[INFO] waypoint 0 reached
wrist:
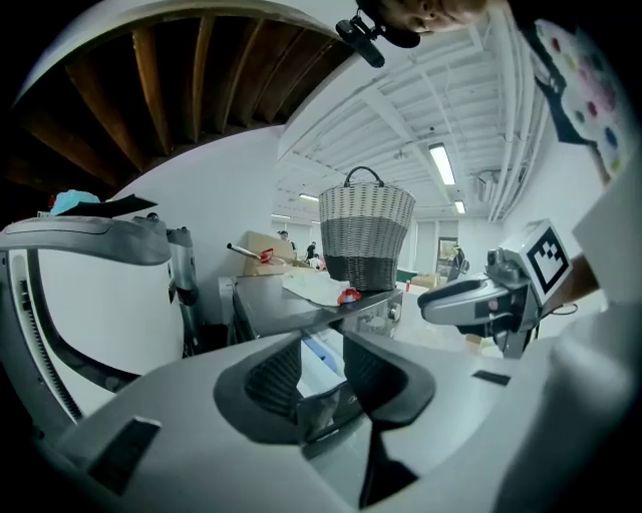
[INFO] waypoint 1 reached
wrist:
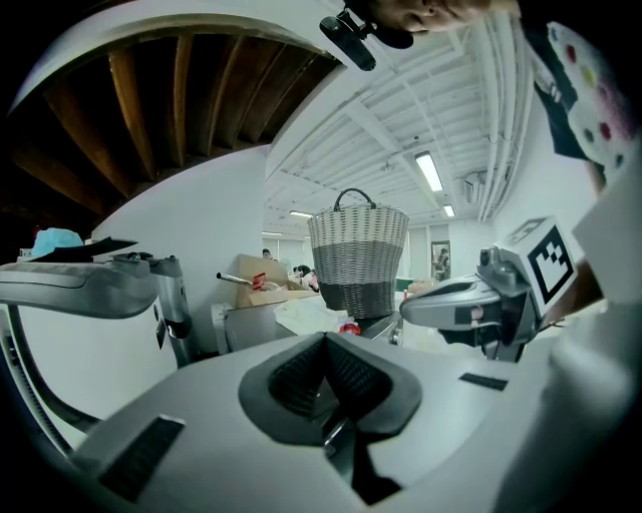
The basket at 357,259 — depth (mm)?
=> 518
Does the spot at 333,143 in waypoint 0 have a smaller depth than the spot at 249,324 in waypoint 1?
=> no
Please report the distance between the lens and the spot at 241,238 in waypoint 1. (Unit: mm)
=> 1520
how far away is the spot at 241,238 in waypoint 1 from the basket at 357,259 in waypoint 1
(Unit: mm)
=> 1426
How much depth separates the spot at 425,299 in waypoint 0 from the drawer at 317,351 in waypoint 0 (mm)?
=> 127
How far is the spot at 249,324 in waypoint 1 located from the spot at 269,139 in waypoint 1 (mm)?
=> 2041
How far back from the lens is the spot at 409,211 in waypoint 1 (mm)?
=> 4149
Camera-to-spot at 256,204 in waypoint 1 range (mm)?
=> 1628
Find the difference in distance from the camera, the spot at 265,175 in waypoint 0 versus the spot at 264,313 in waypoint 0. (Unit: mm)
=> 1243
